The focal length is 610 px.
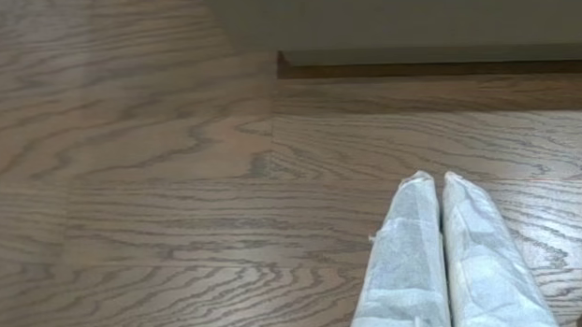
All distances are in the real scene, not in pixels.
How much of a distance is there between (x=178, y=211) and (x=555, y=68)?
0.59m

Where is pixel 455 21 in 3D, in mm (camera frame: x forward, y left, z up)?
(760, -206, 177)

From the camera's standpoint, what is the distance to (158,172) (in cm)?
94.3

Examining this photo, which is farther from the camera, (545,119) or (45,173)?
(45,173)

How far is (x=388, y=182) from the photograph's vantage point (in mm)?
852

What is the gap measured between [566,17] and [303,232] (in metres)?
0.45

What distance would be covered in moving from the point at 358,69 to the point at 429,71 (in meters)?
0.10

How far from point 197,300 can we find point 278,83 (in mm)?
342

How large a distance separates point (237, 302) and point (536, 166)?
0.47 m

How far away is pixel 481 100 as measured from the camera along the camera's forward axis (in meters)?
0.88

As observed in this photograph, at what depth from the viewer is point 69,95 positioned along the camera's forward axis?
1.01m

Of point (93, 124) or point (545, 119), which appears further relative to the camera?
point (93, 124)

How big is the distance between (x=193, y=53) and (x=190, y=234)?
0.935ft

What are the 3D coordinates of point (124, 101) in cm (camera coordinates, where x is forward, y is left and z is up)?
(99.1, 24.8, 9.2)

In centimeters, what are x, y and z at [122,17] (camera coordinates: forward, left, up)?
(103.8, 26.0, 22.8)

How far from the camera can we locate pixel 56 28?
1.06 metres

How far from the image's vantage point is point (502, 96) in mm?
872

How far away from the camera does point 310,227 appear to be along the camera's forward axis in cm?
86.8

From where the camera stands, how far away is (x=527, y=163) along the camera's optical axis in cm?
83.5

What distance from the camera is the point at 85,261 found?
3.028 ft

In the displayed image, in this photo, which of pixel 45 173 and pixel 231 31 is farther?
pixel 45 173
